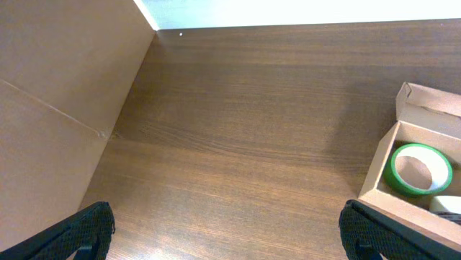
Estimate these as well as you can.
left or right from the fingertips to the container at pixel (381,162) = Right.
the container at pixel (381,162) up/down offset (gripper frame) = 6.2 inches down.
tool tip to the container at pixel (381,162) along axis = 10.6 inches.
